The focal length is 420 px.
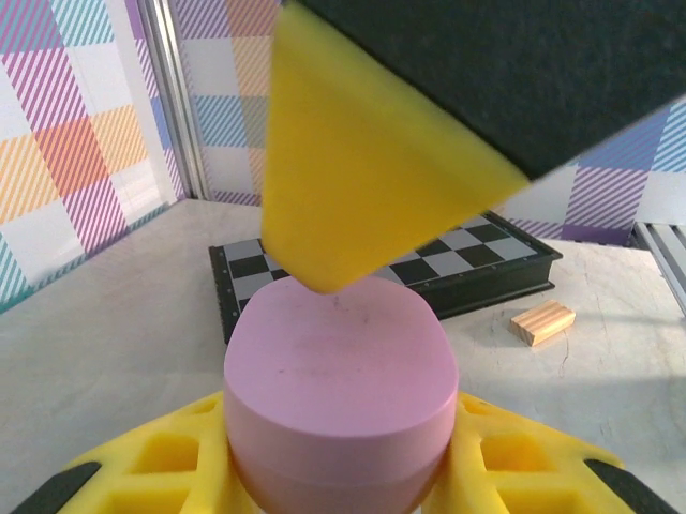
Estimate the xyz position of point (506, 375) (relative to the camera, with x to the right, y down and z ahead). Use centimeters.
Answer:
(14.6, 10.1, 36.2)

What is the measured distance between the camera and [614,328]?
1.329 feet

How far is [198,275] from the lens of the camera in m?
0.526

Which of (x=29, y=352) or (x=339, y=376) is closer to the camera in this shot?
(x=339, y=376)

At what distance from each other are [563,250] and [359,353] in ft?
1.791

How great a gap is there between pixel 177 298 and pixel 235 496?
1.490 feet

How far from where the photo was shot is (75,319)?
459 millimetres

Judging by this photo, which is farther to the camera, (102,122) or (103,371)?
(102,122)

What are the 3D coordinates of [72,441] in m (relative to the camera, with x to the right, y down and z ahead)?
(-0.206, 0.143, 0.324)

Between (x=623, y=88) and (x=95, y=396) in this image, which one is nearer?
(x=623, y=88)

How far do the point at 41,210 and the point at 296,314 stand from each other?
59.8 centimetres

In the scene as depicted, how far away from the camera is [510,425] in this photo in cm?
7.0

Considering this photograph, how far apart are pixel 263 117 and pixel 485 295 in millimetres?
477

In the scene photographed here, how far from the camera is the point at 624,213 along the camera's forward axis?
594 mm

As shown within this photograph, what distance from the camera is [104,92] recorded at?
0.612 metres

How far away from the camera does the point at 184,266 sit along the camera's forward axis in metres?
0.546

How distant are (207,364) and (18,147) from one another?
14.69 inches

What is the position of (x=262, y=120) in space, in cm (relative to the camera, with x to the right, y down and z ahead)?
(-12.7, -23.4, 71.3)

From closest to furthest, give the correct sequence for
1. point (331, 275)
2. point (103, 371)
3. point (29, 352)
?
point (331, 275) < point (103, 371) < point (29, 352)

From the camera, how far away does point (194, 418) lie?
0.241ft

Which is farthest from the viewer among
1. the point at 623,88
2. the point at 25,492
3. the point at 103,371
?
the point at 103,371

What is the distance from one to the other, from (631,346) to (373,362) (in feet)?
1.366

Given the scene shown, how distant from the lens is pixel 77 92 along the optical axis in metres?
0.571
